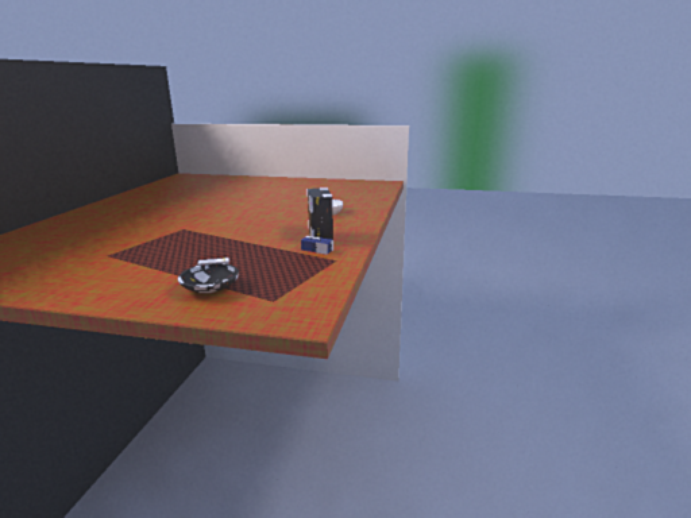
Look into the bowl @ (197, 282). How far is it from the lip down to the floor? 2.2 centimetres
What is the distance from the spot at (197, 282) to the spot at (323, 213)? 29.9 centimetres
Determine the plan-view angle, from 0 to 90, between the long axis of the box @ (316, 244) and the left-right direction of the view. 26°
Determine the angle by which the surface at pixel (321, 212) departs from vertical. 0°
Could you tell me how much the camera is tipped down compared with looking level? 22°
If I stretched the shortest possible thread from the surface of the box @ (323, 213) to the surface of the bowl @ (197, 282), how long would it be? 21.3 centimetres
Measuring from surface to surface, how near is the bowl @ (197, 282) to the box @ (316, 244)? 17.9 centimetres
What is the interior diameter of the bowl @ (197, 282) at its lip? 9.0 centimetres
